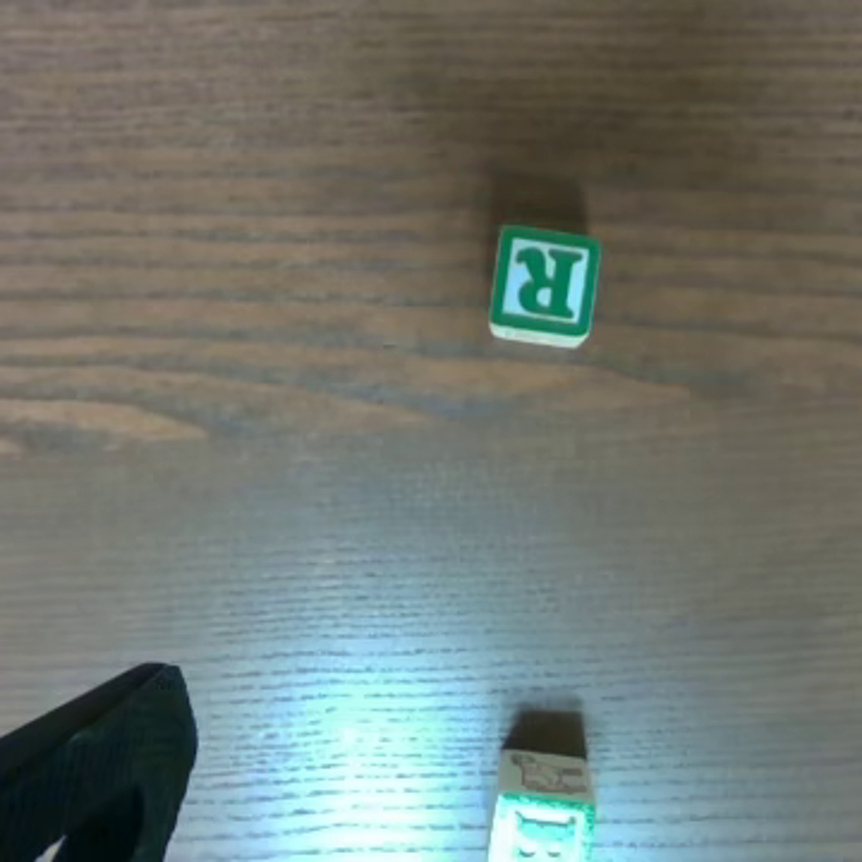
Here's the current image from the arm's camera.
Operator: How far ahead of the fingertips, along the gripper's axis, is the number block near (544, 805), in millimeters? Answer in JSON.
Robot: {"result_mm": 86}
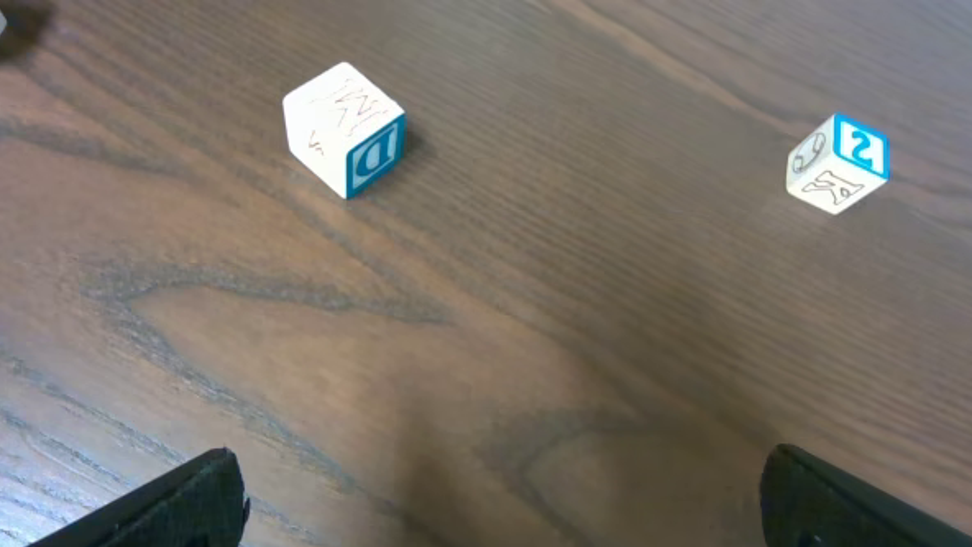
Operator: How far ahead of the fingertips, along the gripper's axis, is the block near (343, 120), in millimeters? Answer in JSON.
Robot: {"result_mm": 112}
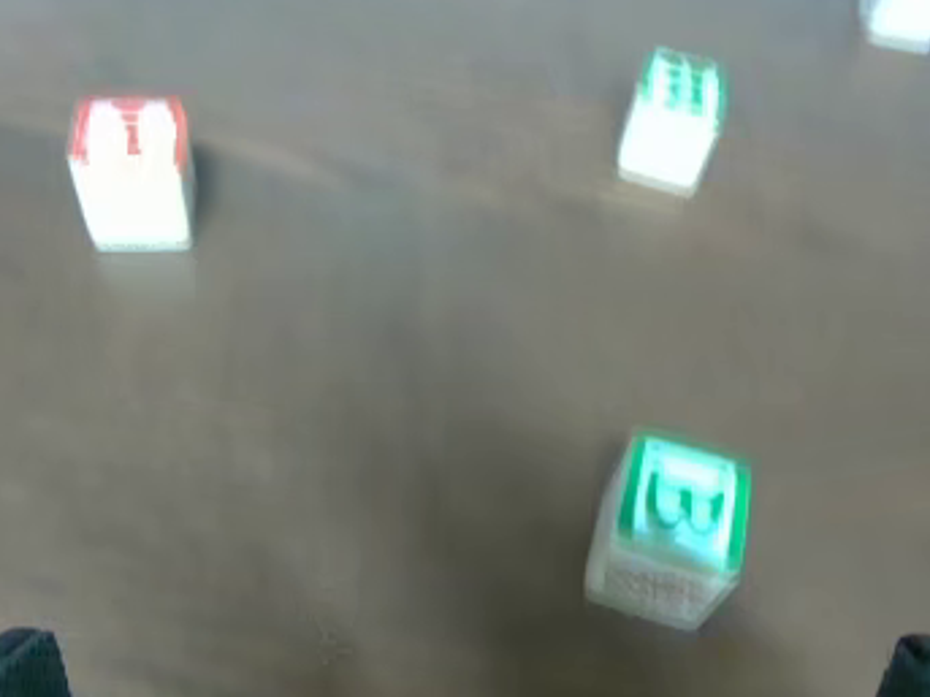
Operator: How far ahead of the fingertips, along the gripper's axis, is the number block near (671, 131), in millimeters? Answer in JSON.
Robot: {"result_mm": 240}
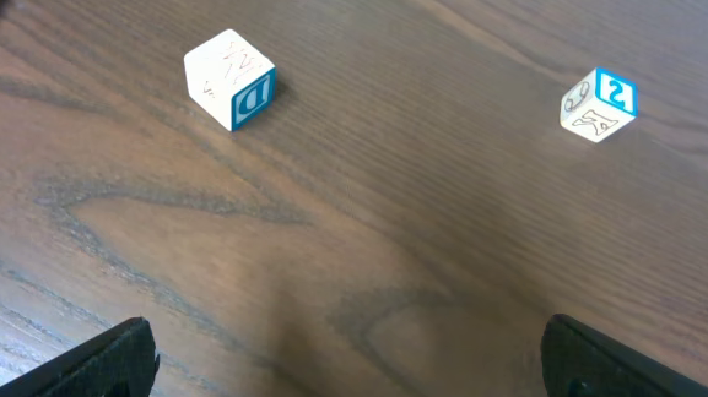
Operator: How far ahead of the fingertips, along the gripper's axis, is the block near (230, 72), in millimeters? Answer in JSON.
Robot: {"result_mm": 113}
